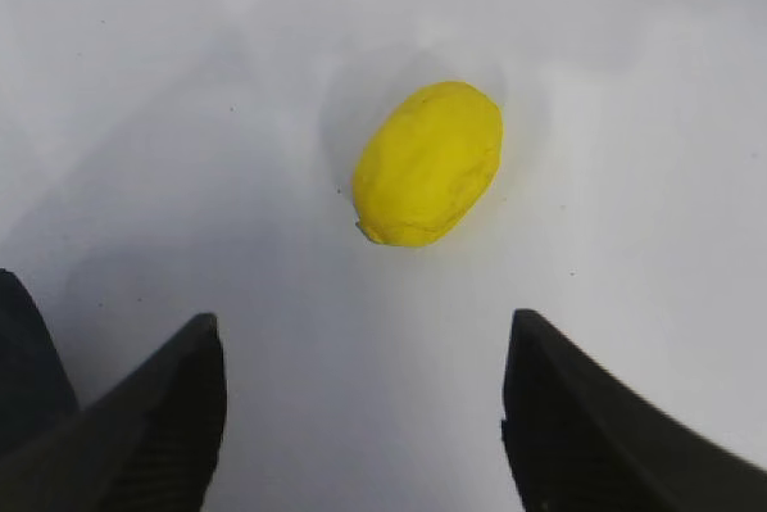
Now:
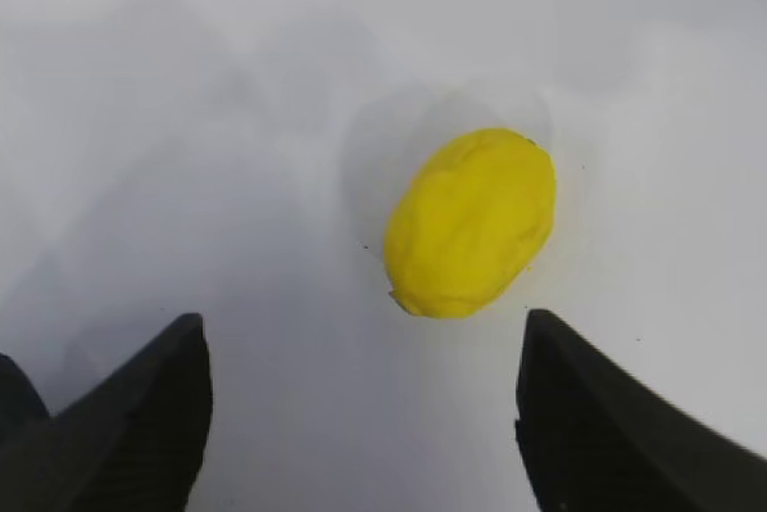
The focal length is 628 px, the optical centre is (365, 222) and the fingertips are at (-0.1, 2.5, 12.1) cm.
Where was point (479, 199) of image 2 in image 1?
[435, 137]
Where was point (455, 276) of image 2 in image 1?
[411, 204]
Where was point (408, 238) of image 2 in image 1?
[372, 171]
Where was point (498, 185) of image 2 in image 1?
[451, 126]
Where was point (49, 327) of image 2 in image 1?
[52, 254]
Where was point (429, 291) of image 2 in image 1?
[388, 218]
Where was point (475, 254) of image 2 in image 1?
[430, 184]
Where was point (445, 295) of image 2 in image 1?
[402, 221]
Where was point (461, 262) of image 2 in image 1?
[418, 190]
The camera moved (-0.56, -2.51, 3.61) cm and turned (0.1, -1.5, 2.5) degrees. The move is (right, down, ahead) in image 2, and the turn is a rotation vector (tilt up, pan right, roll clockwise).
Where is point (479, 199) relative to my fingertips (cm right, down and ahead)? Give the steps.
In image 1: (435, 137)
Lens distortion: small
Without the rotation = (435, 137) rotated by (-0.1, 1.5, -2.5) degrees = (448, 135)
Disparity in y = 135 - 199 = -64 px
Pixels from centre = 135 - 222 = -87 px
Depth = (focal length * move down - pixels from centre * move ahead) / disparity = (628 * (-2.51) - (-87) * 3.61) / (-64) = (-1576.28 - (-314.07)) / (-64) = -1262.21 / (-64) = 19.7 cm
Right of the camera = (x - centre x) * depth / focal length = (479 - 365) * 19.7 / 628 = 3.6 cm
Down from the camera = (y - centre y) * depth / focal length = (199 - 222) * 19.7 / 628 = -0.7 cm
From the fingertips = (right, down, depth) - fingertips = (3.6, -0.7, 19.7) - (-0.1, 2.5, 12.1) = (3.7, -3.2, 7.6) cm
Between the fingers? no
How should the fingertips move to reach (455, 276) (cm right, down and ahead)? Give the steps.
In image 1: (411, 204)
Lens distortion: small
Without the rotation = (411, 204) rotated by (-0.1, 1.5, -2.5) degrees = (427, 203)
Disparity in y = 203 - 276 = -73 px
Pixels from centre = 203 - 222 = -19 px
Depth = (focal length * move down - pixels from centre * move ahead) / disparity = (628 * (-2.51) - (-19) * 3.61) / (-73) = (-1576.28 - (-68.59)) / (-73) = -1507.69 / (-73) = 20.7 cm
Right of the camera = (x - centre x) * depth / focal length = (455 - 365) * 20.7 / 628 = 3.0 cm
Down from the camera = (y - centre y) * depth / focal length = (276 - 222) * 20.7 / 628 = 1.8 cm
From the fingertips = (right, down, depth) - fingertips = (3.0, 1.8, 20.7) - (-0.1, 2.5, 12.1) = (3.1, -0.7, 8.6) cm
Between the fingers? no
